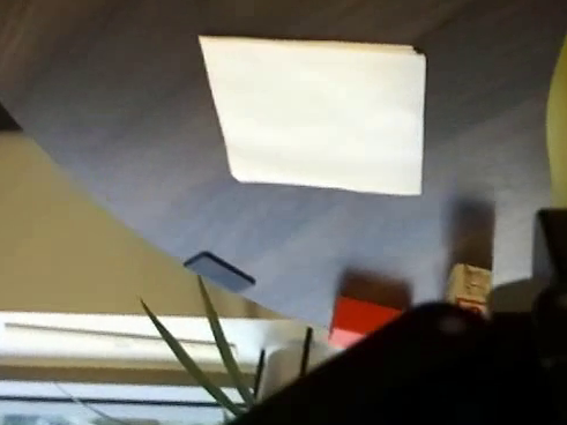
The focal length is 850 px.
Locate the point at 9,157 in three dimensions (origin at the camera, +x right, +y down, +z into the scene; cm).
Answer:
(-39.0, -8.2, 131.7)

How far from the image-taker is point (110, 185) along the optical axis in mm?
604

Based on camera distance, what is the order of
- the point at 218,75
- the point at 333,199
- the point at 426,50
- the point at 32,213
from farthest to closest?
the point at 32,213 > the point at 333,199 > the point at 218,75 > the point at 426,50

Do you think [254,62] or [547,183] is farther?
[547,183]

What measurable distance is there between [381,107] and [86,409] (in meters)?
0.92

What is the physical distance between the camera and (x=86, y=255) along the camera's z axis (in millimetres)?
1192

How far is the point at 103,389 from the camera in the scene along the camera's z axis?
4.049 feet

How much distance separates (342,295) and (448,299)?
3.28 inches

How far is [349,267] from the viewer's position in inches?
25.05

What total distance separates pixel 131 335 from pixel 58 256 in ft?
0.48

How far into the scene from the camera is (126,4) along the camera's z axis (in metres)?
0.47

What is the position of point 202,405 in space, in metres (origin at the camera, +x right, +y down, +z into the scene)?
(-0.106, 0.266, 1.215)

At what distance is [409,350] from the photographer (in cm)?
11.3

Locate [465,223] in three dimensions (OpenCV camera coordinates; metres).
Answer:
(0.125, 0.008, 0.572)

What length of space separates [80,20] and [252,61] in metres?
0.10

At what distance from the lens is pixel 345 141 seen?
52.5cm

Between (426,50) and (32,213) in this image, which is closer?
(426,50)

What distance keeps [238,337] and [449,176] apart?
64.2 cm

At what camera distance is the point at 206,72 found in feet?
1.65

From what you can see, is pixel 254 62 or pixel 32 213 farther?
pixel 32 213

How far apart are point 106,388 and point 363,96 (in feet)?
2.77

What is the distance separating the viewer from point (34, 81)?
21.08 inches

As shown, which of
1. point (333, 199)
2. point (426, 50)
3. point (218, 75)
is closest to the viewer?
point (426, 50)
